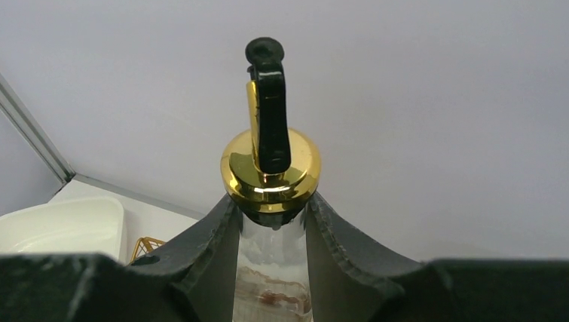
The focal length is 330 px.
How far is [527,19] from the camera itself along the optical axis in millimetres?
268

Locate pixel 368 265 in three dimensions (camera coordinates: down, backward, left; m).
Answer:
(0.022, -0.068, -0.018)

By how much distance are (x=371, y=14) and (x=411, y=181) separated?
0.220 m

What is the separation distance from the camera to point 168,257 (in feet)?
0.247

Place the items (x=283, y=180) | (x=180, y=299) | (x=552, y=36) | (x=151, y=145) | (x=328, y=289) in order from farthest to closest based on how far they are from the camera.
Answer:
(x=151, y=145)
(x=552, y=36)
(x=283, y=180)
(x=328, y=289)
(x=180, y=299)

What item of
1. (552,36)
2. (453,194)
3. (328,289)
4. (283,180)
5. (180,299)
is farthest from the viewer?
(453,194)

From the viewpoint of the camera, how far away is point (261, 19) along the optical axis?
13.65 inches

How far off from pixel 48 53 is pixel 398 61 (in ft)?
1.748

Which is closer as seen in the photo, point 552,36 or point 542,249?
point 552,36

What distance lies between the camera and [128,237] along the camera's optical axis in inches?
25.55

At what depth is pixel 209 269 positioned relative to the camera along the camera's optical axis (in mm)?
76

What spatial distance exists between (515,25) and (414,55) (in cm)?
8.1

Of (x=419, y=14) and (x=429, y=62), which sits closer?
(x=419, y=14)

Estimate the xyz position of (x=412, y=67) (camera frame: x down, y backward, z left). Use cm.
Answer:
(-9.3, -32.6, -12.8)

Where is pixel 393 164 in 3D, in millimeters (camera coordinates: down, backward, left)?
(4, -417, -139)

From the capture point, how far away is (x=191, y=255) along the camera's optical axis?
0.078 meters

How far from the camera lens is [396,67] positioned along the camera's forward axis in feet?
1.089

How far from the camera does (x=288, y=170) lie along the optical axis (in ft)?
0.376

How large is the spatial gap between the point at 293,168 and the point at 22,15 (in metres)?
0.576

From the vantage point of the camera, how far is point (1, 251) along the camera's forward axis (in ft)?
1.976

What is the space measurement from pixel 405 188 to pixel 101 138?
22.31 inches

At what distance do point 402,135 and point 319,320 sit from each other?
1.034 feet

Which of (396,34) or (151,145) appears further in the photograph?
(151,145)
